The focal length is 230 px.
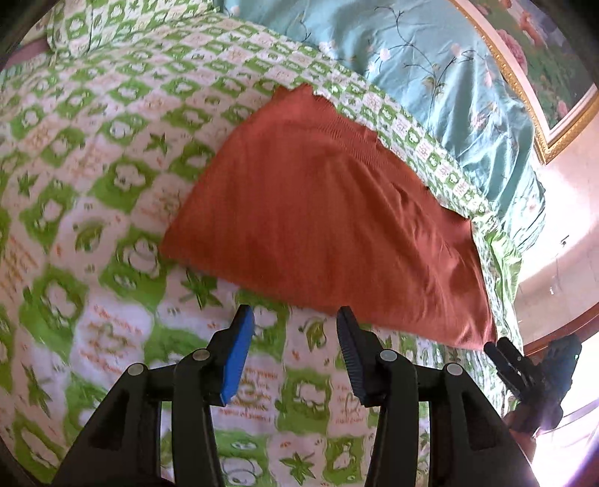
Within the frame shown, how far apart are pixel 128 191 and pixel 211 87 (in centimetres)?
18.3

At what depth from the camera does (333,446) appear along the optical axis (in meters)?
0.122

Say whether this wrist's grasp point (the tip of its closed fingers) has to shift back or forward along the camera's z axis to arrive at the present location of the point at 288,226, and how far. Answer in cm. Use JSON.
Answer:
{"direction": "forward", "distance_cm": 3.5}

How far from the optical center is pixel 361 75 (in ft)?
1.245

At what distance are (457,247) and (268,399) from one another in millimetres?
424

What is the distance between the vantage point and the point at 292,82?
29.2 cm

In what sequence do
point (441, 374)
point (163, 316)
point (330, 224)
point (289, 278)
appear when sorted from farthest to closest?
point (330, 224)
point (289, 278)
point (163, 316)
point (441, 374)

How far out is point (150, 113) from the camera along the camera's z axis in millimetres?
158

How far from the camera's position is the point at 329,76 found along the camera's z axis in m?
0.342

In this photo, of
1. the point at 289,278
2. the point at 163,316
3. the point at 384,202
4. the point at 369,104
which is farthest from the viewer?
the point at 369,104

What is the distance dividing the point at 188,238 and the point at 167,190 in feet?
0.157

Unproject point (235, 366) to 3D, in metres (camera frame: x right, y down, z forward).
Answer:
(-0.023, 0.044, 0.080)

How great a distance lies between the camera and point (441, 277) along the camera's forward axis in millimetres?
284

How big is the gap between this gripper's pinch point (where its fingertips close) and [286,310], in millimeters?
27

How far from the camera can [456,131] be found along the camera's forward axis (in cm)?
42.0

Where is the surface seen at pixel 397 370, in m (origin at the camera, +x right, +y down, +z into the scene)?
(0.035, 0.040, 0.066)

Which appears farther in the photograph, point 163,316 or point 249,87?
point 249,87

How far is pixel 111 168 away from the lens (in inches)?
4.78

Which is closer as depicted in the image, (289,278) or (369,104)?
(289,278)

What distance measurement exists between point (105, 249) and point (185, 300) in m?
0.060

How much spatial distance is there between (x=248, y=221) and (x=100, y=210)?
0.340ft

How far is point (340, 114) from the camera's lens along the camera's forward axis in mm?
318

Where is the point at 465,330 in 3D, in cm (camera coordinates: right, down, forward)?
(25.2, 11.5, 26.0)

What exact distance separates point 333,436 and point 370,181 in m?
0.246

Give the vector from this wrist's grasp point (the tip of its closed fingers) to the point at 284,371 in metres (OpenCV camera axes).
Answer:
(-0.006, 0.041, 0.004)

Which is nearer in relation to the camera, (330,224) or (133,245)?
(133,245)

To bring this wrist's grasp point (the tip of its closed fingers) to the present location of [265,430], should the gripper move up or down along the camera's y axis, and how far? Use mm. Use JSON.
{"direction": "down", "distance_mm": 72}
